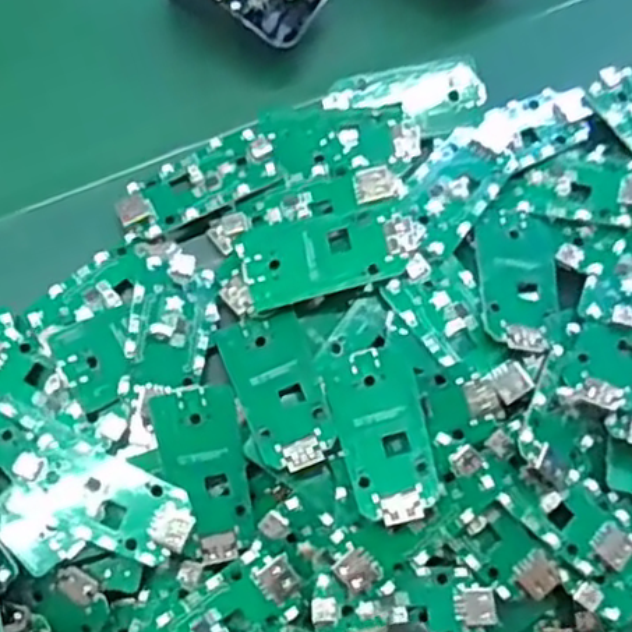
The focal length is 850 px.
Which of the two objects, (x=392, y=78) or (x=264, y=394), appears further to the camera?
(x=392, y=78)

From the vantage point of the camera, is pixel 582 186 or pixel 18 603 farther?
pixel 582 186

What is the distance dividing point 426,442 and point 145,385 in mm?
103

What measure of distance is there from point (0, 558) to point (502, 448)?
0.18 m

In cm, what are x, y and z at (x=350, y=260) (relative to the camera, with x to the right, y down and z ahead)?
(1.2, -2.0, 32.0)

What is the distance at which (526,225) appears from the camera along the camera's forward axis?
343 mm

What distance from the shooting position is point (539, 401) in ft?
1.01

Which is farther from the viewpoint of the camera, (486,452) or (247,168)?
(247,168)

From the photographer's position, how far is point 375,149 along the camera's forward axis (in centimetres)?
34.8

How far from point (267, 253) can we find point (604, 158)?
0.14 m

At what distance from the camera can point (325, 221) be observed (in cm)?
32.7

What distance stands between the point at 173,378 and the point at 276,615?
95 mm

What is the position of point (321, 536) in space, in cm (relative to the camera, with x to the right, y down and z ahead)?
(0.2, 8.0, 30.0)

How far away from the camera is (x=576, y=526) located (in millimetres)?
305

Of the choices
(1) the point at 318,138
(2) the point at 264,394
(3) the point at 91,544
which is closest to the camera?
(3) the point at 91,544

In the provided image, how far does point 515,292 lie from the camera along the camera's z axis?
325mm

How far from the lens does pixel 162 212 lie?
33.7cm

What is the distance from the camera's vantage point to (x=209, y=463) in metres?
0.30

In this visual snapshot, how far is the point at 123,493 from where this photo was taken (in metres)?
0.29

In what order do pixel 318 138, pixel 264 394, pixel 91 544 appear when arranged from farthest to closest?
1. pixel 318 138
2. pixel 264 394
3. pixel 91 544

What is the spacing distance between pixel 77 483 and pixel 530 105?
0.24 meters

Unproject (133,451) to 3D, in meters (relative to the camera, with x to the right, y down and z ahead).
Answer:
(-0.068, 0.050, 0.309)

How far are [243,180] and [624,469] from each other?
18.0 cm
